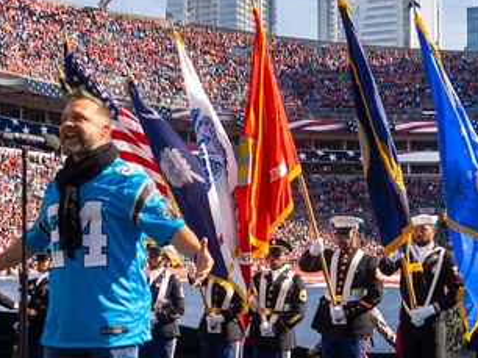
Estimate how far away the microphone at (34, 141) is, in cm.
362.7
